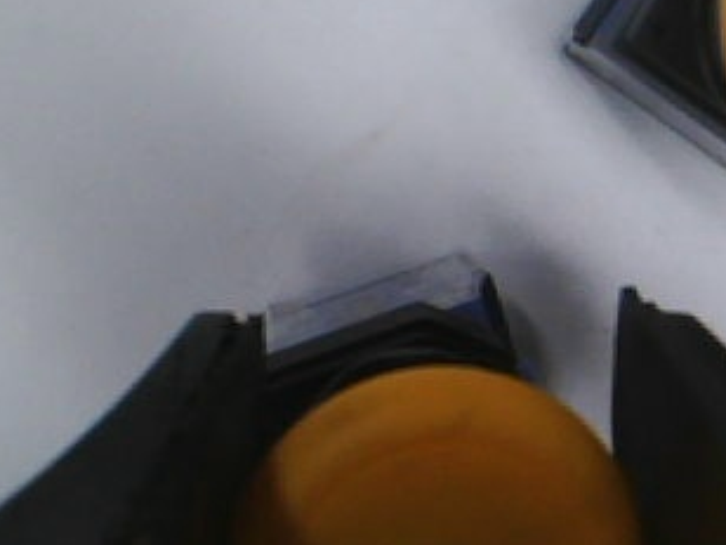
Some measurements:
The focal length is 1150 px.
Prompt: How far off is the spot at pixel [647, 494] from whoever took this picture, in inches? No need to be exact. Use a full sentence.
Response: From the viewpoint of this photo, the spot at pixel [647, 494] is 5 inches away.

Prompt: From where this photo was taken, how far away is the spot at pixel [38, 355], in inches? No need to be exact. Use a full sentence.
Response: Looking through the camera, the spot at pixel [38, 355] is about 7 inches away.

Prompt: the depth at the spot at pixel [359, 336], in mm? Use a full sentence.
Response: In this image, the depth of the spot at pixel [359, 336] is roughly 143 millimetres.

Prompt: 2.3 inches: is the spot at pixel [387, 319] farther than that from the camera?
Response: yes

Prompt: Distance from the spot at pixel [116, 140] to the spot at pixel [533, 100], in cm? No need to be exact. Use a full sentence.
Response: In the real scene, the spot at pixel [533, 100] and the spot at pixel [116, 140] are separated by 6 centimetres, point to point.

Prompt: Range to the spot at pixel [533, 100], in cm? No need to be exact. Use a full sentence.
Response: The range from the camera to the spot at pixel [533, 100] is 17 centimetres.

